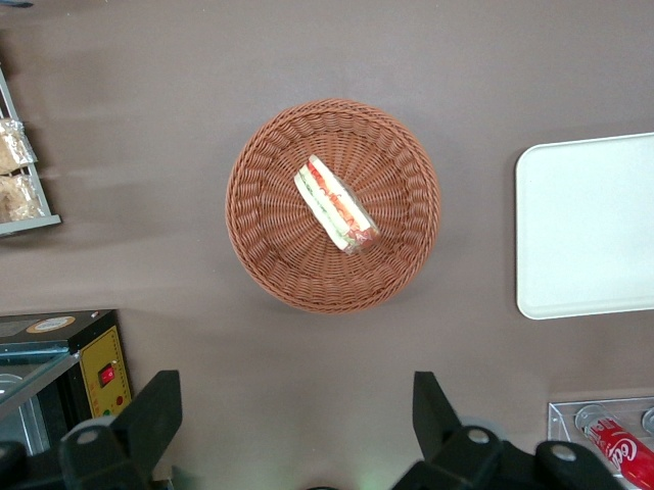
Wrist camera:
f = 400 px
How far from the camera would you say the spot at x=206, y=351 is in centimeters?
65.0 cm.

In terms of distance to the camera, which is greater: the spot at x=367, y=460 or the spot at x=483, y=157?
The spot at x=367, y=460.

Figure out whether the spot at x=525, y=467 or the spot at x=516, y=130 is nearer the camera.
The spot at x=525, y=467.

